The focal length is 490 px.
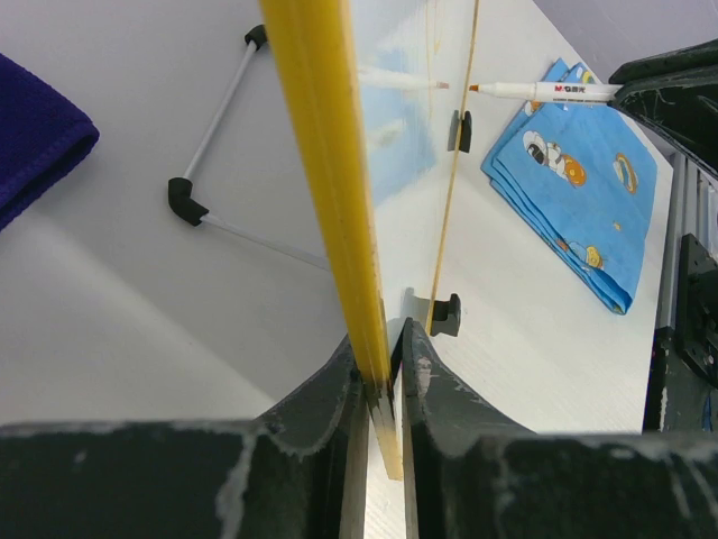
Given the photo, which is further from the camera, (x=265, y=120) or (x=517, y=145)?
(x=517, y=145)

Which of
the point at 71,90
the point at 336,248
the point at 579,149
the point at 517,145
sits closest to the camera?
the point at 336,248

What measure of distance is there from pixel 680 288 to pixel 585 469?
55.3 centimetres

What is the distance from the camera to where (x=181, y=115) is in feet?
0.88

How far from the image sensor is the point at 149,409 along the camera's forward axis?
0.20 m

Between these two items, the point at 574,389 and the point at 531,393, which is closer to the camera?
the point at 531,393

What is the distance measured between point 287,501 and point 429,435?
27mm

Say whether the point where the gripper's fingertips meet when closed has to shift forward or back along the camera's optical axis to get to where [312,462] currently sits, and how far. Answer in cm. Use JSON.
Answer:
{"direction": "back", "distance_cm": 9.8}

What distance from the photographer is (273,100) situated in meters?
0.31

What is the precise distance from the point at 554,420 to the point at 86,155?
31.6 centimetres

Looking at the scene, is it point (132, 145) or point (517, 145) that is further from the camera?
point (517, 145)

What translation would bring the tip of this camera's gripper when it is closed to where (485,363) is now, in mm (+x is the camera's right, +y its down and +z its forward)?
(75, 42, 162)

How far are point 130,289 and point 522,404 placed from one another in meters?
0.24

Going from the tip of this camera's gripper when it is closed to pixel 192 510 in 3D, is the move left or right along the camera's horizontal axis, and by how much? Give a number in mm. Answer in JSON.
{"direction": "left", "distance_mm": 19}

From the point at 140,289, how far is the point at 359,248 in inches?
7.06

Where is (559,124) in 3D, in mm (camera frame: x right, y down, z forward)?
(206, -149, 484)

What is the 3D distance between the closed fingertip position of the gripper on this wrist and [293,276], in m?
0.12

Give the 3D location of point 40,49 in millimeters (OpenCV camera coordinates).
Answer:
(-152, -106, 242)

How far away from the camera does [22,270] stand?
0.660 feet

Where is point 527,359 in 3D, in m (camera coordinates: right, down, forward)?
(0.119, 0.064, 0.333)

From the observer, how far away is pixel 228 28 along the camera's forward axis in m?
0.31

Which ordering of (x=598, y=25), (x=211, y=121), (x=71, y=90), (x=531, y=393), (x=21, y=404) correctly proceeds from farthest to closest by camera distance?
(x=598, y=25)
(x=531, y=393)
(x=211, y=121)
(x=71, y=90)
(x=21, y=404)

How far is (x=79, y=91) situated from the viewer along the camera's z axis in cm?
24.4

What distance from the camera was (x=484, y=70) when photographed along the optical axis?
463 millimetres

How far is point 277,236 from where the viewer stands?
0.881ft

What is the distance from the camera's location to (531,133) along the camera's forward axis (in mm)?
449

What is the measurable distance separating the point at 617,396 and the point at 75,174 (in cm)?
39.1
